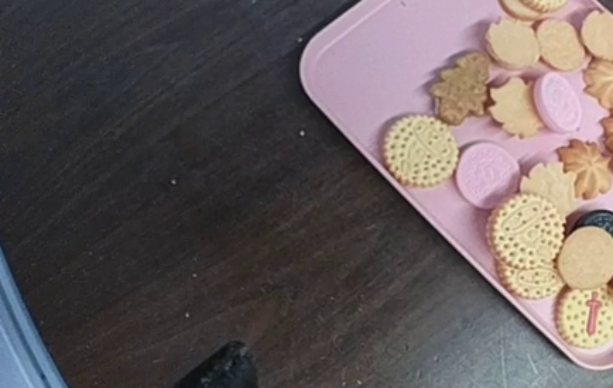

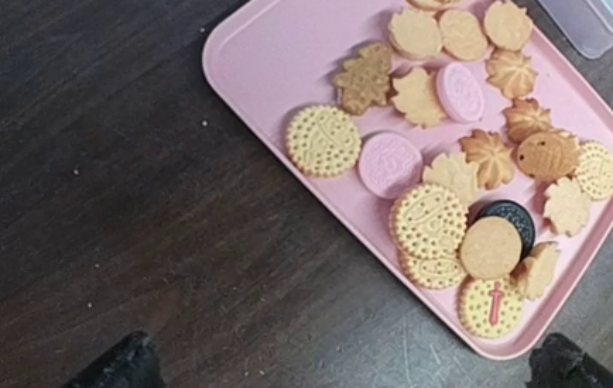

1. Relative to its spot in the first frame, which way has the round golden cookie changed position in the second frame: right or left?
Left
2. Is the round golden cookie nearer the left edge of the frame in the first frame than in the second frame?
No
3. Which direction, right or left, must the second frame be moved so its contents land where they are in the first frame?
Right
